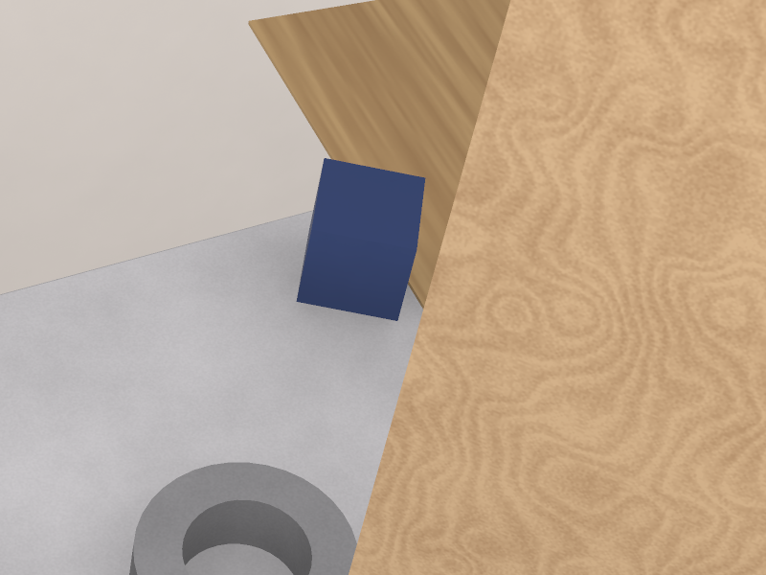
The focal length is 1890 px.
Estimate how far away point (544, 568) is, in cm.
32.4
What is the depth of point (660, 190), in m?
0.261
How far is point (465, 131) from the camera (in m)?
0.610
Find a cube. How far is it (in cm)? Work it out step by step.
Location: (362, 240)
Endpoints: (349, 311), (376, 169)
Size in pixels = sqrt((376 - 349)^2 + (311 - 169)^2) = 145 px
True size ≈ 4.2 cm
Distance = focal length * true size / size in pixels = 1890 * 4.2 / 145 = 54.7 cm
